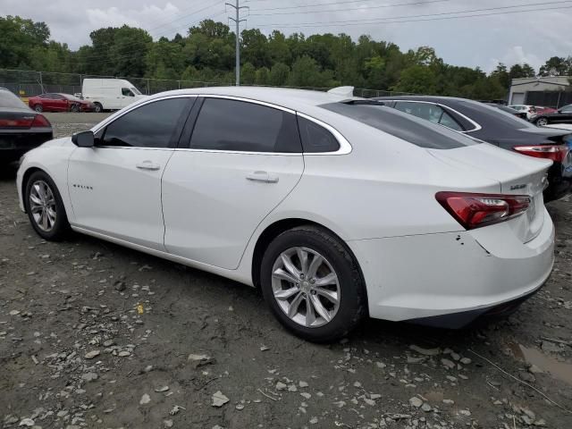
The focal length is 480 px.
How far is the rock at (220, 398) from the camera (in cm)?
246.3
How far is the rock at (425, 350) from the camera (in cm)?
297.3
